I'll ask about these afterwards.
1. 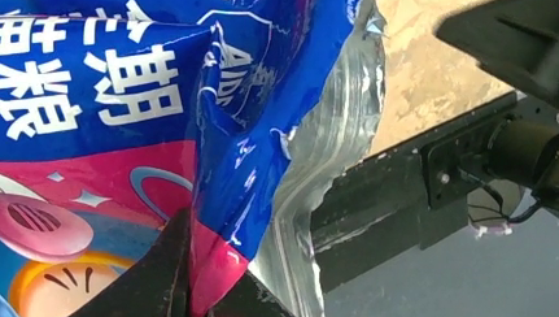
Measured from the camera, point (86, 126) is 137mm away.
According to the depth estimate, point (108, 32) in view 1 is 128mm from the camera.
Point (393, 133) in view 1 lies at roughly 521mm from the camera.
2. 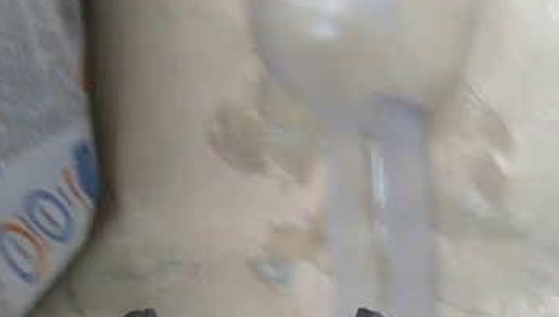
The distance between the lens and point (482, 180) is 190mm.
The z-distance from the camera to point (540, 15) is 179mm.
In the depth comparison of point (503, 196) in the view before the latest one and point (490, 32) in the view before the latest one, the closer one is point (490, 32) in the view before the latest one.
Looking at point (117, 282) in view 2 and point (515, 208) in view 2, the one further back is point (117, 282) in view 2.
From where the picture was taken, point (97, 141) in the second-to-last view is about 139mm away.
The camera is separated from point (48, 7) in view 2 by 275mm.
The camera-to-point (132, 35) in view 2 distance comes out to 306mm.
